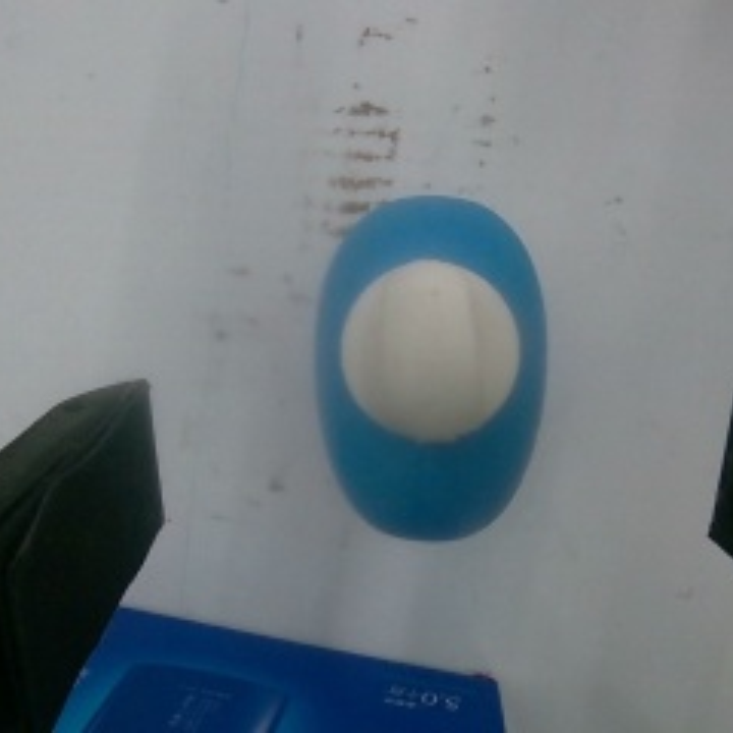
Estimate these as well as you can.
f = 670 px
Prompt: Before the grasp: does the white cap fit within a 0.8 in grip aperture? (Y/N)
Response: N.

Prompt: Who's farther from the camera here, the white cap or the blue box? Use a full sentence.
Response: Of the two, the white cap and the blue box, the farther is the blue box.

